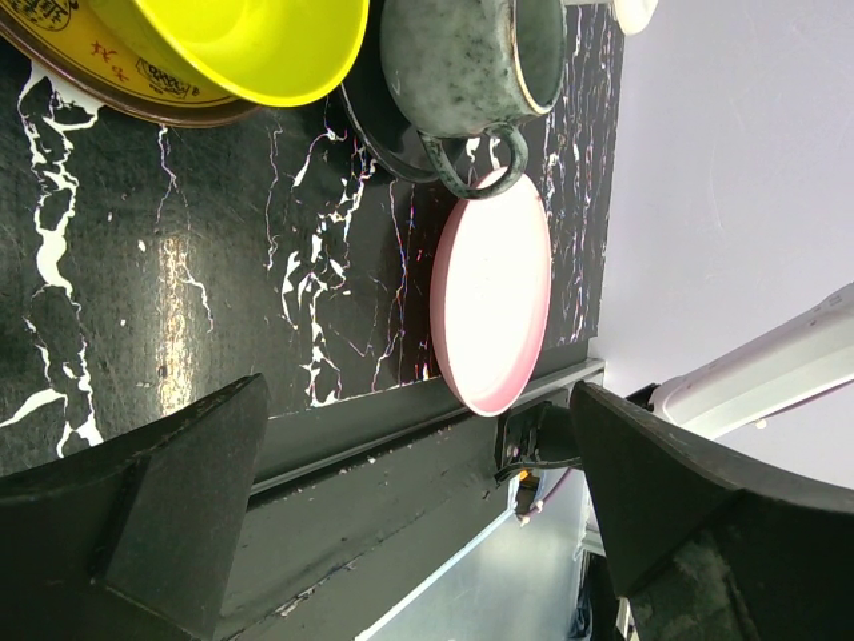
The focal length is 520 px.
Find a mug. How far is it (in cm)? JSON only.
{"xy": [473, 67], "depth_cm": 25.0}
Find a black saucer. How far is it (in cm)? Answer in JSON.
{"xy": [390, 136], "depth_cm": 30.0}
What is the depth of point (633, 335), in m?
0.817
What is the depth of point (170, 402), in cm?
21.4
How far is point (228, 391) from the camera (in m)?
0.126
